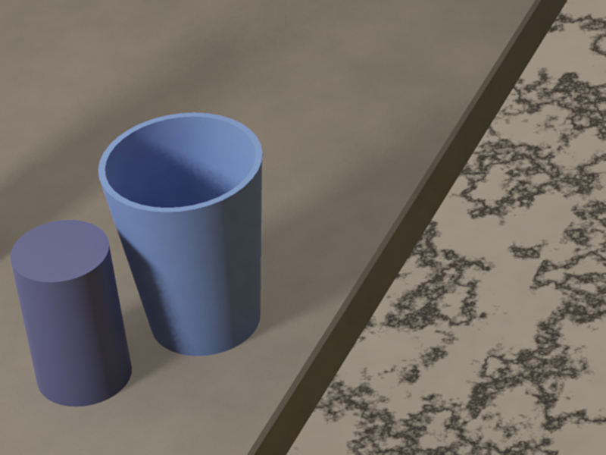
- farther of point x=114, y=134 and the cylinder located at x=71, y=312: Point x=114, y=134.
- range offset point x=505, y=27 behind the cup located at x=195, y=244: 24 cm.
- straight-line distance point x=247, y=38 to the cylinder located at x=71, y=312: 30 cm.
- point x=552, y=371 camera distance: 224 cm.
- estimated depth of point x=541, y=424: 219 cm.
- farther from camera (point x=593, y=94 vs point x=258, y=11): Point x=593, y=94.
